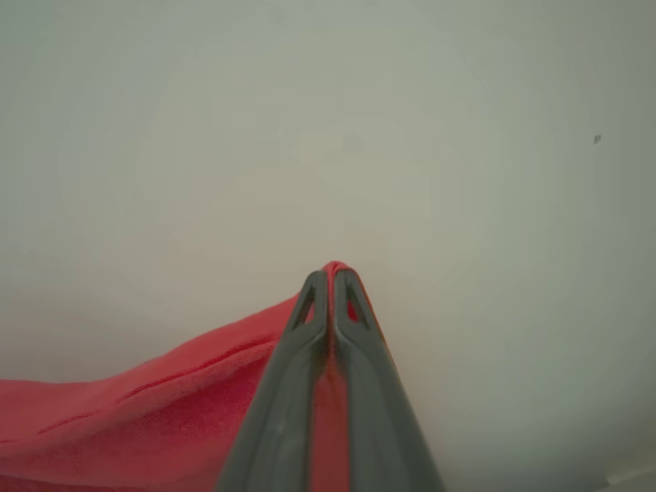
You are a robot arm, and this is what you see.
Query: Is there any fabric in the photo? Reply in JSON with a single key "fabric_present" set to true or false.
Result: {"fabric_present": true}
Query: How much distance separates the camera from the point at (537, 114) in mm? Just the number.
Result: 231
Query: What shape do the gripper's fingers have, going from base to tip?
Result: Long and tapered, narrowing toward the tips
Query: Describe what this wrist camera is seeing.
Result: A grey two-fingered gripper reaches up from the bottom of the view, with its tips pinching a piece of red fabric. The fabric drapes down to the left from the tips. Behind it is a plain, pale surface with a small dark mark toward the right.
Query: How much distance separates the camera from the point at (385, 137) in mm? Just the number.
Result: 250
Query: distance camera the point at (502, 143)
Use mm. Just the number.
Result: 240
